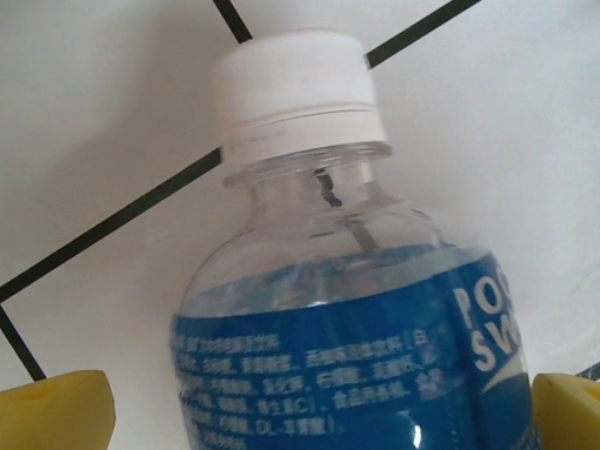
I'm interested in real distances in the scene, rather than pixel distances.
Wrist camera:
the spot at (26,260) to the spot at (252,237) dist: 6.6 cm
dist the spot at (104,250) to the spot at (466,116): 10.3 cm
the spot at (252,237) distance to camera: 11.9 cm
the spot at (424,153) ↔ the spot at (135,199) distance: 7.8 cm
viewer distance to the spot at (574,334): 11.8 cm
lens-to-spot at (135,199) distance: 12.7 cm
